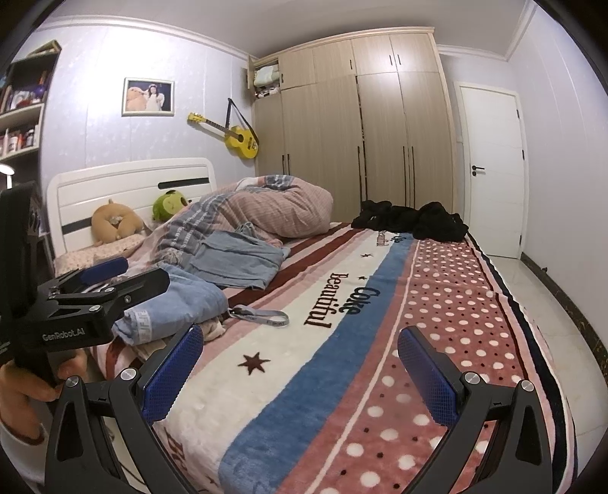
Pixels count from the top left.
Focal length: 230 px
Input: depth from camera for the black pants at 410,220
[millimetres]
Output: roughly 1075 millimetres
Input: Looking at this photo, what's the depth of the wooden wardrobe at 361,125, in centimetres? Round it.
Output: roughly 190 centimetres
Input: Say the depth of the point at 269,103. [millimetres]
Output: roughly 2242 millimetres
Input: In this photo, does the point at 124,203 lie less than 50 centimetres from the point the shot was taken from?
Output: no
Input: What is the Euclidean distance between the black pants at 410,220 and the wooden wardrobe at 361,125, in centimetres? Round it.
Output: roughly 135 centimetres
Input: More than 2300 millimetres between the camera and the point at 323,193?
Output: no
